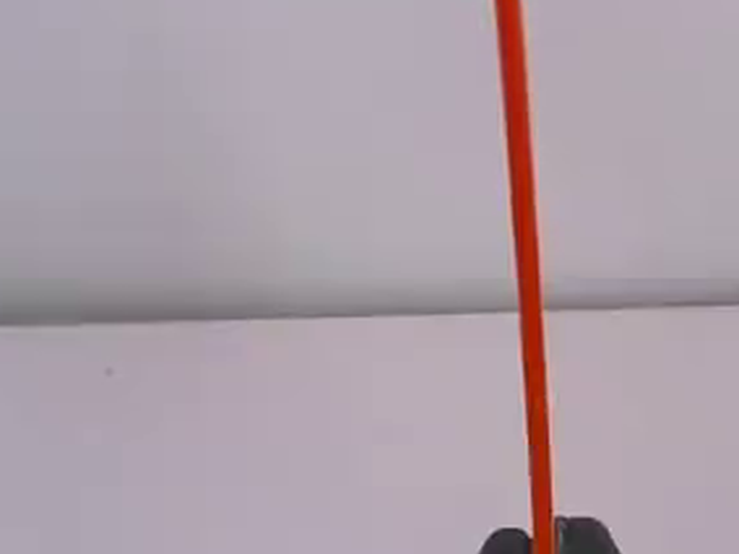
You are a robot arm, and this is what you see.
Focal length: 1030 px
### What's the camera's distance to the spot at (x=321, y=68)? No need to be exact. Tell me briefly.
Close to 0.51 m.

### If you measured straight from the spot at (x=53, y=524) to the spot at (x=321, y=68) with a ruler, what would you get? No need to be exact. Tell me briefly.
Roughly 0.24 m.

### Which of these is closer to the viewer: the spot at (x=670, y=118) or the spot at (x=53, y=524)? Tell me briefly.
Closer: the spot at (x=53, y=524)

### Could you estimate how far the spot at (x=628, y=100) is from the camera? No need to be exact. Tell me briefly.
Close to 0.58 m.

